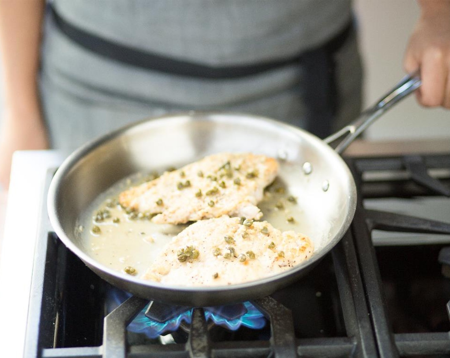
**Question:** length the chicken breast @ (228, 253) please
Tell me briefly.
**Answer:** 14.7 centimetres.

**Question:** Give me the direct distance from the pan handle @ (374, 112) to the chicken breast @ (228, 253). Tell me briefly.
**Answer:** Just about 23.1 centimetres.

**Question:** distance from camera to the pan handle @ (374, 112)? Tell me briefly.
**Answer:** It's 80.7 centimetres away.

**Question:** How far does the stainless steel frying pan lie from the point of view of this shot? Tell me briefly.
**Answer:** The camera is 84.5 centimetres from the stainless steel frying pan.

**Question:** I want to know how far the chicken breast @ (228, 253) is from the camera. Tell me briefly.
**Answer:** It's roughly 68.3 centimetres from the lens.

